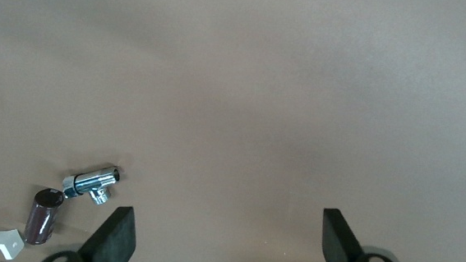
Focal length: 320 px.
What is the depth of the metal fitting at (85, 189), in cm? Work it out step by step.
Actual size ≈ 6.0 cm
Opposite edges: (65, 196), (118, 180)
Apparent size = √((118 − 65)² + (196 − 180)²) = 55 px
Depth = focal length × actual size ÷ apparent size = 320 × 6.0 ÷ 55 = 34.9 cm
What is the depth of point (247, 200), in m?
0.401
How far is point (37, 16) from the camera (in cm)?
30.0
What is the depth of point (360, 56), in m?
0.340
